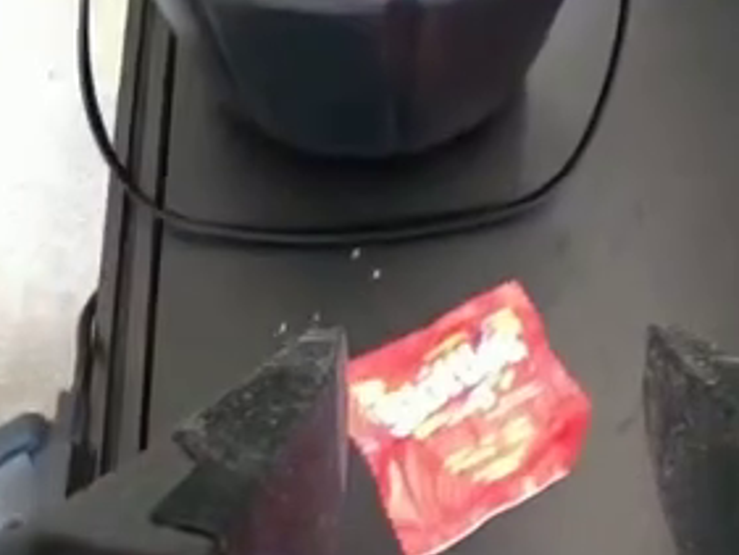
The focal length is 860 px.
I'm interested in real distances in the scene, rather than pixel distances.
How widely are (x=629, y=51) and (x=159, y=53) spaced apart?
20.5cm

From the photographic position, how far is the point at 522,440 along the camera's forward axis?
12.22 inches

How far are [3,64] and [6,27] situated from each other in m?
0.07

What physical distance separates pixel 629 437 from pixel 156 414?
17.3 cm

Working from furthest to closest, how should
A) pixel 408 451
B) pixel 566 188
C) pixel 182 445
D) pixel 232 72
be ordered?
pixel 566 188 → pixel 408 451 → pixel 232 72 → pixel 182 445

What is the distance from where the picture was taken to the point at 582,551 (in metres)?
0.30

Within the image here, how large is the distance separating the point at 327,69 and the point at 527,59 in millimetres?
87

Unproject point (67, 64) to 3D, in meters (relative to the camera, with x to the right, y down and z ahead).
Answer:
(-0.458, -0.325, 1.308)

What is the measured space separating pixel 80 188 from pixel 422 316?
1.02 meters

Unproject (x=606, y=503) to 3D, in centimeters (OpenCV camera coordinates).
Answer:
(8.5, 8.0, 30.5)

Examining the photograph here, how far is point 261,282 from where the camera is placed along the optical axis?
1.101 ft

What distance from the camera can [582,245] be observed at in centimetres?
33.6

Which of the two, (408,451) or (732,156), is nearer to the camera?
(408,451)

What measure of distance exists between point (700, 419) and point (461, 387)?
0.23 m

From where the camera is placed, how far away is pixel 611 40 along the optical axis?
0.37 m

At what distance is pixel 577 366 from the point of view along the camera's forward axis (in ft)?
1.05

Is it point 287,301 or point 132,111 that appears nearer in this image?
point 287,301

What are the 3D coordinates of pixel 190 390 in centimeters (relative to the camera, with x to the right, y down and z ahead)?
(-6.5, 4.1, 32.3)

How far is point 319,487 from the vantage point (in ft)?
0.28

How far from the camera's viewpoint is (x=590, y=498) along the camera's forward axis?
30.6 cm

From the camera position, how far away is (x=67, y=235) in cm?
121.9

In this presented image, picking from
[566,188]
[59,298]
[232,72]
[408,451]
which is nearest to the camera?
[232,72]
